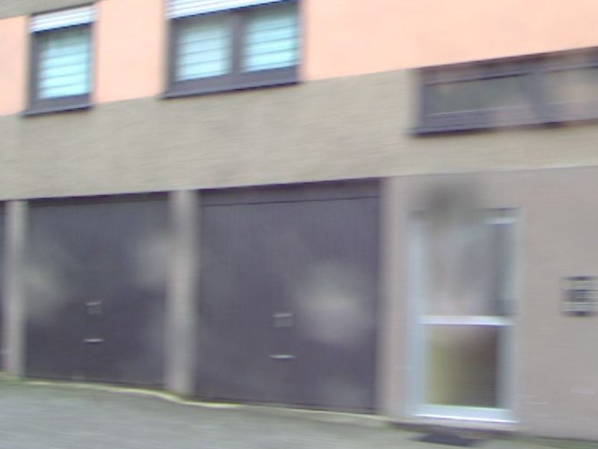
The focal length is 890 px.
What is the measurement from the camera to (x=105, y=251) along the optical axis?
11.0m

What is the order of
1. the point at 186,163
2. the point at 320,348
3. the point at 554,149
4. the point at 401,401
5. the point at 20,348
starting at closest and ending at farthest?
the point at 554,149, the point at 401,401, the point at 320,348, the point at 186,163, the point at 20,348

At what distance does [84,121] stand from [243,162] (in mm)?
2481

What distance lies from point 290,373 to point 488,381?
268 cm

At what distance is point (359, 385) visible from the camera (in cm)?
896

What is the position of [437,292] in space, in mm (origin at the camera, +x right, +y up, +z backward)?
(1471, -700, -9297)

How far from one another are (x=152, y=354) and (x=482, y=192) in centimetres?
437

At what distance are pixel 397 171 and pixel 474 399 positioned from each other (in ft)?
9.80

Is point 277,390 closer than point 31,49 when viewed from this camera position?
Yes

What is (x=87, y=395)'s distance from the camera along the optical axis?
10.2m

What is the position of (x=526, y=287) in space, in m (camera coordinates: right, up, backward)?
(2.12, -0.56, -8.11)

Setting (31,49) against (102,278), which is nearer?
(102,278)

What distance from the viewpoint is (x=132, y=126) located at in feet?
35.6

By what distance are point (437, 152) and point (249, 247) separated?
240cm

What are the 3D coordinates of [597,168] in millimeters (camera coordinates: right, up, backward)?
(2705, 485, -7894)

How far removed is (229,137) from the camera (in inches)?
399

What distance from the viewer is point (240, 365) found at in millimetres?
9809

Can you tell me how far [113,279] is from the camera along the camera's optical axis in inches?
430

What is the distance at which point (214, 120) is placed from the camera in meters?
10.3

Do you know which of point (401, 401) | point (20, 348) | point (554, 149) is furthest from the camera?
point (20, 348)

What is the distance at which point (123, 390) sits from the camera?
10635mm

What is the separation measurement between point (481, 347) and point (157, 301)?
12.7ft
